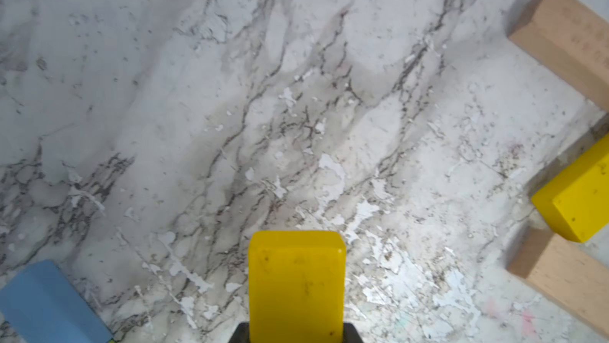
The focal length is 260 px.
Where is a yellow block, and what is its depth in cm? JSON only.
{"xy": [294, 260], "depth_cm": 7.4}
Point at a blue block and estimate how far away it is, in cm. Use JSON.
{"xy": [39, 301], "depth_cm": 14.5}
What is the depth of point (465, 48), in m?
0.15
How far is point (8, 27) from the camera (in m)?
0.15
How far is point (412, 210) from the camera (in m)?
0.16
